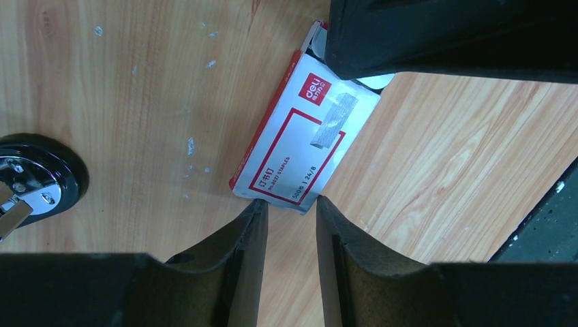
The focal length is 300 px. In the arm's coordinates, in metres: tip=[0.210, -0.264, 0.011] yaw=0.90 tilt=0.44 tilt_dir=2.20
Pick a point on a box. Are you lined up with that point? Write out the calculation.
Box: at (322, 105)
Spot straight below the gripper: (291, 200)
Error right in the image ≈ 0.010 m
Error up in the image ≈ 0.051 m
Image right, in the arm's axes = (cos(yaw), sin(yaw)) = (cos(0.90), sin(0.90)) = (0.622, 0.783)
Image up, in the arm's axes = (-sin(yaw), cos(yaw)) = (-0.783, 0.622)
Move = error right * image right + error up * image up = 0.010 * (0.622, 0.783) + 0.051 * (-0.783, 0.622) = (-0.034, 0.040) m
New position = tip + move = (0.210, -0.264) + (-0.034, 0.040) = (0.176, -0.224) m
Distance to move = sqrt((-0.034)^2 + 0.040^2) = 0.052 m
Lined up (within 0.02 m)? 0.052 >= 0.02, so no
